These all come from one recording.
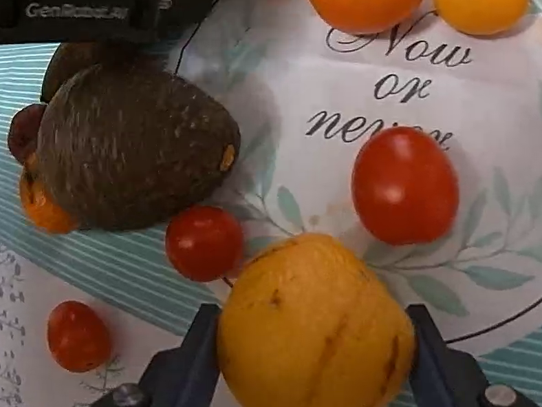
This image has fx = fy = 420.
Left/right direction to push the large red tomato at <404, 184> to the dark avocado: left.
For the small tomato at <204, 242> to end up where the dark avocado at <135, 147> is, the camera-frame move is 2.0 cm left, 3.1 cm up and 1.1 cm back.
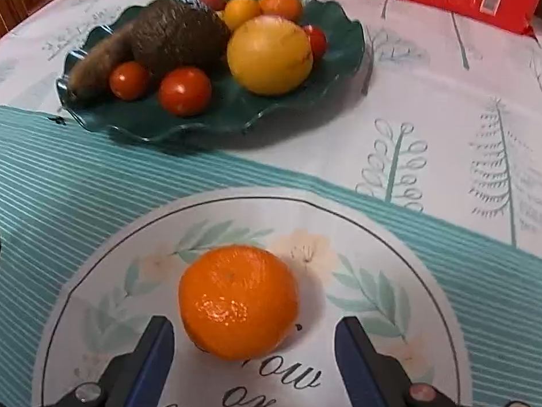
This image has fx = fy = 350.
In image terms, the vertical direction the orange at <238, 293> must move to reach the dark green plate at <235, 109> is up.
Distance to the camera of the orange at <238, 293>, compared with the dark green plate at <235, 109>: closer.
